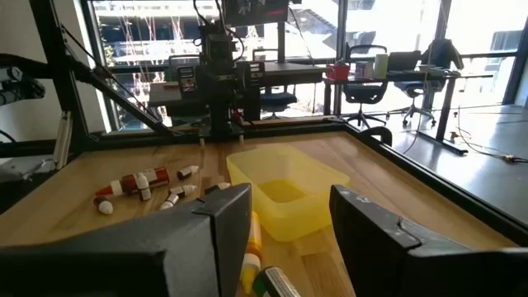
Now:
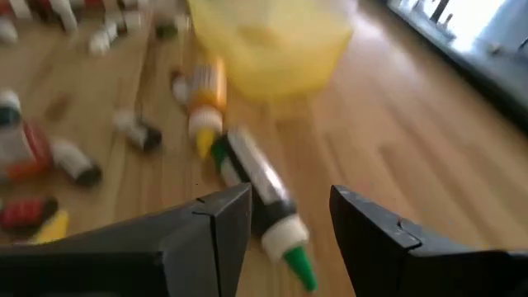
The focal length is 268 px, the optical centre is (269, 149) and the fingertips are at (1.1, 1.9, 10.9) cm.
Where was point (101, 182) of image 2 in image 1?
out of view
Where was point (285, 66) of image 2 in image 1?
[303, 212]
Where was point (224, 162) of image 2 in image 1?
[265, 294]
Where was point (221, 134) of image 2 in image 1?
[260, 272]
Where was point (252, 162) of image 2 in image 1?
[285, 292]
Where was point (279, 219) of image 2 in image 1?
out of view
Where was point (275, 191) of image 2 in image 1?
out of view
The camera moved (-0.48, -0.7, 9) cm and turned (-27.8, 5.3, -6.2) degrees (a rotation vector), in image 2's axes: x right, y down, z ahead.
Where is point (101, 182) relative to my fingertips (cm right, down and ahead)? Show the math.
Same point in image 1: out of view, so can't triangulate
Estimated depth: about 19.9 cm
Right of the camera = (x - centre x) * depth / focal length = (101 - 269) * 19.9 / 268 = -12.5 cm
Down from the camera = (y - centre y) * depth / focal length = (182 - 149) * 19.9 / 268 = 2.5 cm
From the fingertips = (right, down, depth) - fingertips = (-12.5, 2.5, 19.9) - (1.1, 1.9, 10.9) = (-13.6, 0.6, 9.0) cm
Between the fingers? no
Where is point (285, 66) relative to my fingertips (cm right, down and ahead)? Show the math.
Same point in image 1: (303, 212)
Lens distortion: small, but the parallax is too slight for a reliable depth
Estimated depth: about 25.4 cm
Right of the camera = (x - centre x) * depth / focal length = (285 - 269) * 25.4 / 268 = 1.5 cm
Down from the camera = (y - centre y) * depth / focal length = (66 - 149) * 25.4 / 268 = -7.9 cm
From the fingertips = (right, down, depth) - fingertips = (1.5, -7.9, 25.4) - (1.1, 1.9, 10.9) = (0.4, -9.8, 14.5) cm
Between the fingers? no
